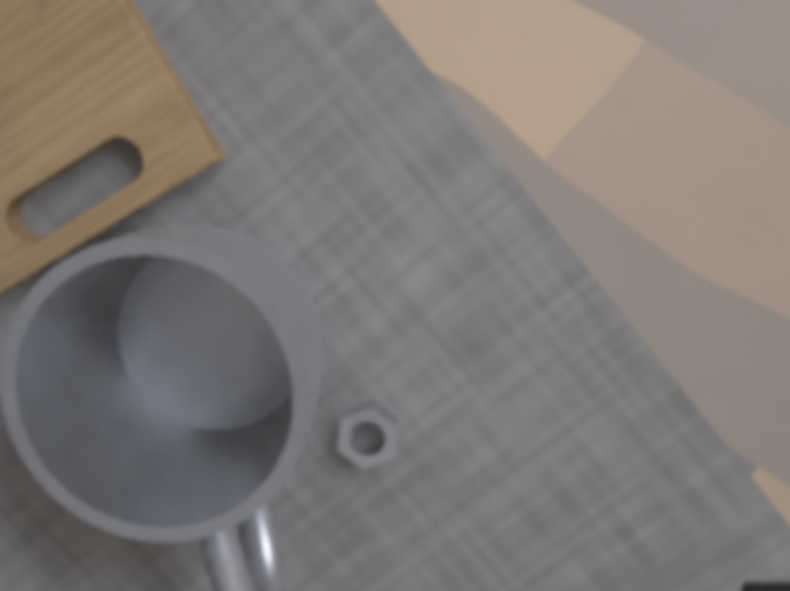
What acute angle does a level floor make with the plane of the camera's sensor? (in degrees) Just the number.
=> 12
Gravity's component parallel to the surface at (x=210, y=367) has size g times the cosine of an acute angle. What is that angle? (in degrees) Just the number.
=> 90
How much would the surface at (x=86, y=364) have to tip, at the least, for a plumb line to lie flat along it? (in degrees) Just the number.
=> 7
